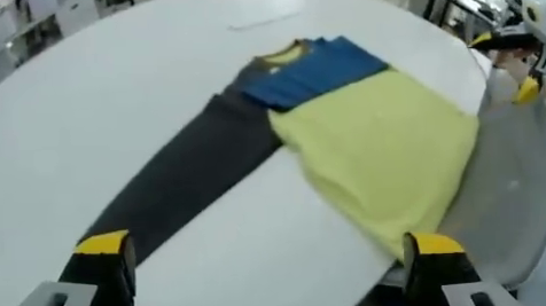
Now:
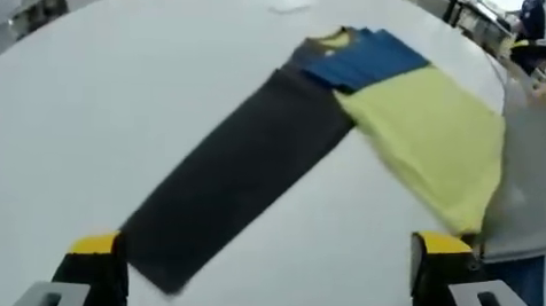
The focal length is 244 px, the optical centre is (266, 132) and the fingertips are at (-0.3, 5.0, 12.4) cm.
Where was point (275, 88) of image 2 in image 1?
[212, 114]
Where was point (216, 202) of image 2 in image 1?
[153, 215]
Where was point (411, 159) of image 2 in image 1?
[339, 176]
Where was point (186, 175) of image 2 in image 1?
[133, 192]
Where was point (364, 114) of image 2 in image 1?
[290, 133]
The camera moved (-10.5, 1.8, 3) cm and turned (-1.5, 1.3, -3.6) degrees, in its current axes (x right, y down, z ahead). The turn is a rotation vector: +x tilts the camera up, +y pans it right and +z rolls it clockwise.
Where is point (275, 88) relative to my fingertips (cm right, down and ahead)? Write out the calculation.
In image 1: (212, 114)
Lens distortion: small
Without the rotation = (212, 114) rotated by (1.5, -1.3, 3.6) degrees = (207, 104)
Shift in x = 207 − 275 = -68 px
Pixels from centre = 207 − 266 = -59 px
Depth = (focal length × move right − pixels from centre × move ahead) ÷ shift = (244 × (-10.5) − (-59) × 3) ÷ (-68) = (-2562 − (-177)) ÷ (-68) = -2385 ÷ (-68) = 35.1 cm
Right of the camera = (x − centre x) × depth ÷ focal length = (275 − 266) × 35.1 ÷ 244 = 1.3 cm
Down from the camera = (y − centre y) × depth ÷ focal length = (88 − 132) × 35.1 ÷ 244 = -6.3 cm
Offset = (right, down, depth) − fingertips = (1.3, -6.3, 35.1) − (-0.3, 5.0, 12.4) = (1.6, -11.3, 22.7) cm
Between the fingers? no
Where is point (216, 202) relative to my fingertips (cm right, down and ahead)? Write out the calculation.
In image 1: (153, 215)
Lens distortion: too large to triangulate
Estimated depth ≈ 23.4 cm
Right of the camera ≈ -5.1 cm
Down from the camera ≈ 7.0 cm
Offset = (right, down, depth) − fingertips = (-5.1, 7.0, 23.4) − (-0.3, 5.0, 12.4) = (-4.8, 2.0, 11.0) cm
Between the fingers? no
